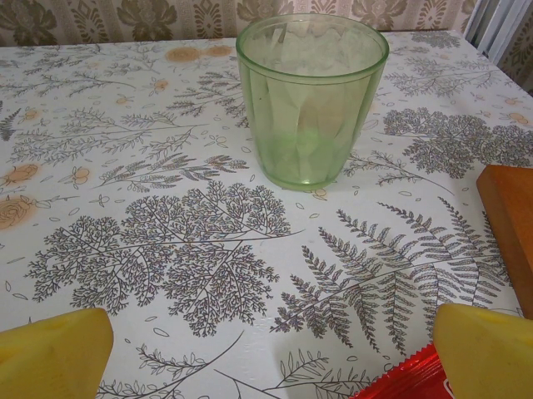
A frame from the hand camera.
In the camera's view, which direction should the gripper travel to get farther from the red wrapper, right or left?

left

If you scatter-plot the objects' pixel coordinates on matplotlib's default y-up axes without inverting them, which of the green tumbler or the red wrapper is plotted lower?

the green tumbler

Which direction, left or right, do you sweep the red wrapper to get it farther from the gripper, as the camera sees it?

right

Was the camera aimed too far left to have the orange board located at x=510, y=218 centred?

yes

